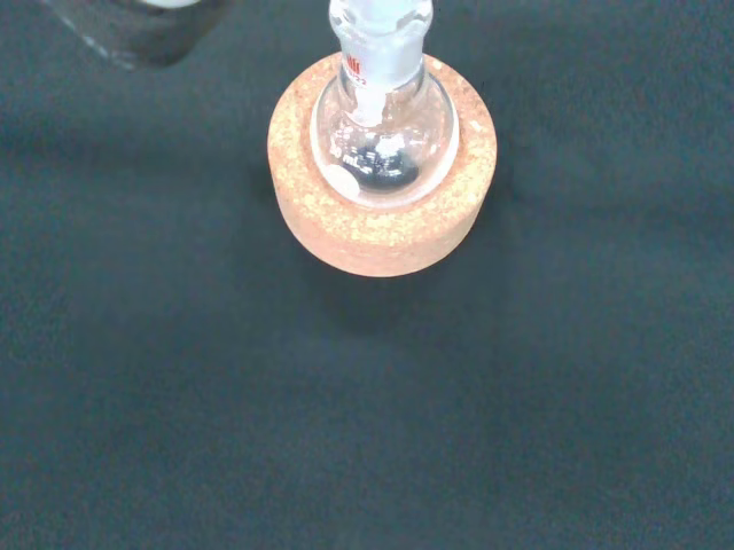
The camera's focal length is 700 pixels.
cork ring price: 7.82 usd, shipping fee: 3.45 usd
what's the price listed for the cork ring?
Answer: 7.82 usd
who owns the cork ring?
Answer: there's no way to tell from the photo who owns it.
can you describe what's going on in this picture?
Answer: a clear round-bottomed glass flask sits in a ring-shaped cork stand near the top of the view. the surface underneath is dark and mostly empty, and part of a blurry dark object shows in the top left corner.
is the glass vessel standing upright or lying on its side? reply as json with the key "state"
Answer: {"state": "upright"}
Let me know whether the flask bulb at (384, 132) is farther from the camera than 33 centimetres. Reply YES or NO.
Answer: NO
